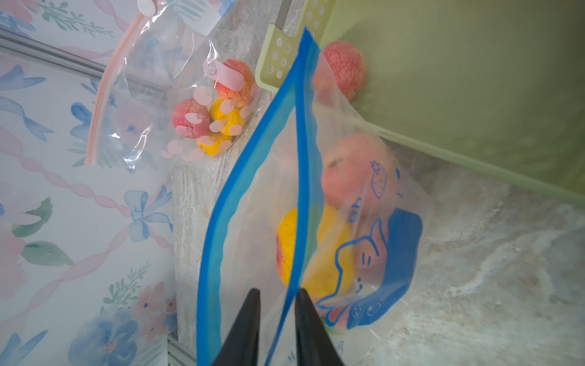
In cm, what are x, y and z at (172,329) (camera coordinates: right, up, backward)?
(-32.6, -41.8, -62.8)

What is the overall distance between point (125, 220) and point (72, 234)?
0.110 m

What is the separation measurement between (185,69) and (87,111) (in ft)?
1.654

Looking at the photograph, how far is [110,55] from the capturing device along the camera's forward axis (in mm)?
567

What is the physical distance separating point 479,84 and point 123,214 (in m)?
0.768

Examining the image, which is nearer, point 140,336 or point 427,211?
point 427,211

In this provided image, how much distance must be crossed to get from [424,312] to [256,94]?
1.145 feet

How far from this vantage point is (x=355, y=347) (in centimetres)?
24.4

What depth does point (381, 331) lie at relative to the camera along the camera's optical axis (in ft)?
0.757

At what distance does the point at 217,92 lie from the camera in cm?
31.1

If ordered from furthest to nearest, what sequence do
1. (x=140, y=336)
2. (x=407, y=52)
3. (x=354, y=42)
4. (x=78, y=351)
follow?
(x=140, y=336), (x=78, y=351), (x=354, y=42), (x=407, y=52)

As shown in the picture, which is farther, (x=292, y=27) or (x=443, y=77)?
(x=292, y=27)

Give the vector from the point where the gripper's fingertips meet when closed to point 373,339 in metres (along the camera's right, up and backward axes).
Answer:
(0.108, -0.117, -0.141)

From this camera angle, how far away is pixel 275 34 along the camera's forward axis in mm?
249

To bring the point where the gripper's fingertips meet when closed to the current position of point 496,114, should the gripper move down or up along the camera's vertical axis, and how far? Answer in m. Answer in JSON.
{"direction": "up", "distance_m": 0.107}

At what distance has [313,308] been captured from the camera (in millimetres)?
79

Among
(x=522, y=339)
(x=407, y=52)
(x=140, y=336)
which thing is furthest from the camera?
(x=140, y=336)

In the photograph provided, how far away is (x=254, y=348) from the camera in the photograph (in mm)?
71

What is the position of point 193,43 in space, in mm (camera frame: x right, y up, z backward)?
(-108, 163, -257)

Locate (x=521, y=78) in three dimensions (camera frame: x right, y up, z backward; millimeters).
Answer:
(202, 81, -171)

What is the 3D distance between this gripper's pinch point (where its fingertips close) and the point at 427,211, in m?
0.190

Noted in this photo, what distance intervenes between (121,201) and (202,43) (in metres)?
0.530

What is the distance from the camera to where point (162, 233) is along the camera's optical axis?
0.657 m

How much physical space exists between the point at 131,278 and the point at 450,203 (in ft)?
2.400

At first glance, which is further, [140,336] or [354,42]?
[140,336]

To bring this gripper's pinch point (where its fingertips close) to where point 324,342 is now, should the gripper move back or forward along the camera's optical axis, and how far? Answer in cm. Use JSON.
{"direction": "back", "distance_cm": 3.2}

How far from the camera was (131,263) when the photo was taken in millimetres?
583
